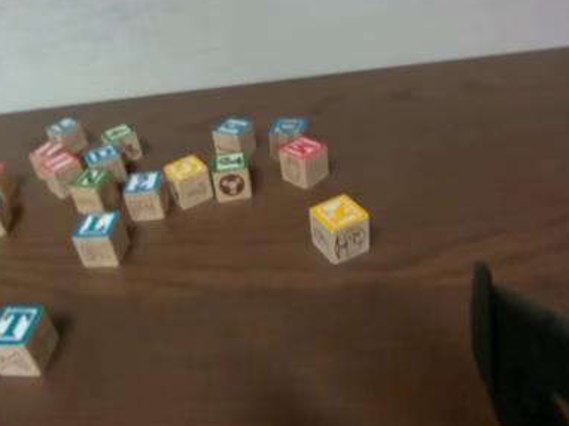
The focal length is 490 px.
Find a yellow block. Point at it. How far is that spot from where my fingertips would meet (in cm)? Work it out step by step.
Where the fingertips would meet: at (214, 340), depth ≈ 9.5 cm
Yellow block: at (337, 212), depth ≈ 33.1 cm
Ahead = object depth − fingertip depth = 33.1 − 9.5 = 23.6 cm
Right of the fingertips ≈ 8.3 cm
Down from the fingertips ≈ -0.1 cm
Straight-line distance = √(ahead² + right² + down²) = √(23.6² + 8.3² + (-0.1)²) = 25.0 cm
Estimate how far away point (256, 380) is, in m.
0.269
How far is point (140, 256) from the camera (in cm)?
37.4
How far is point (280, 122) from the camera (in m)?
0.455
